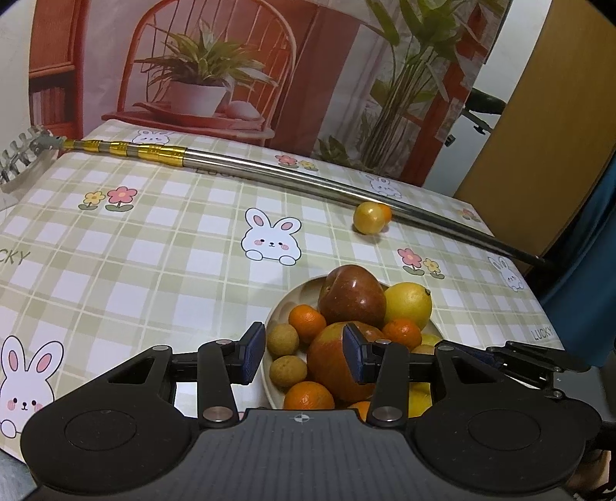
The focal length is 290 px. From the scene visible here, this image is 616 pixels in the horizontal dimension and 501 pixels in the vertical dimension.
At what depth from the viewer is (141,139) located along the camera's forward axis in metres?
0.42

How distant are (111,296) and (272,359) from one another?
6.08 inches

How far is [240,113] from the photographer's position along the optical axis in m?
0.62

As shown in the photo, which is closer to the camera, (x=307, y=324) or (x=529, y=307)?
(x=307, y=324)

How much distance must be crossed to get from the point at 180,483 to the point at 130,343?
199 mm

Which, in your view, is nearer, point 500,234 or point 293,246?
point 293,246

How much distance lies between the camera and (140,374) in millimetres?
77

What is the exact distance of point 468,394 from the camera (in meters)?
0.06

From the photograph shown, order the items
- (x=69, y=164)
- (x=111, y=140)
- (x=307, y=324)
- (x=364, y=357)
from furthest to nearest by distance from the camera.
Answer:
1. (x=111, y=140)
2. (x=69, y=164)
3. (x=307, y=324)
4. (x=364, y=357)

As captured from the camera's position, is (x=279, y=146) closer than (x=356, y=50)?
No

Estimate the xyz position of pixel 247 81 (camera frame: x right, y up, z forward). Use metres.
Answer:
(-0.126, 0.414, 0.568)

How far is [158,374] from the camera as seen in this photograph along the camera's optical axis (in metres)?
0.07

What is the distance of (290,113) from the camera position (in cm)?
64.9

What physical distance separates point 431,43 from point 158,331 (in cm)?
81.5

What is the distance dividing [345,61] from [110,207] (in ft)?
1.94

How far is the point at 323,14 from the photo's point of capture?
463 mm

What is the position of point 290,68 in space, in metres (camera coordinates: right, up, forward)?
(-0.028, 0.443, 0.560)

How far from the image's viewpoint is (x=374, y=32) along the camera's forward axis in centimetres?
50.2

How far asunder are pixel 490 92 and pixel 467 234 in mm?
929

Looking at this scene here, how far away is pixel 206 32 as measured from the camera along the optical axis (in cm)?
45.6

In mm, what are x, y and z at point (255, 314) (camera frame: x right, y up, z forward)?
(-42, -49, 257)

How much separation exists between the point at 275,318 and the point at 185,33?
2.064 ft

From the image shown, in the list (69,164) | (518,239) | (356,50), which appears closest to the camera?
(69,164)
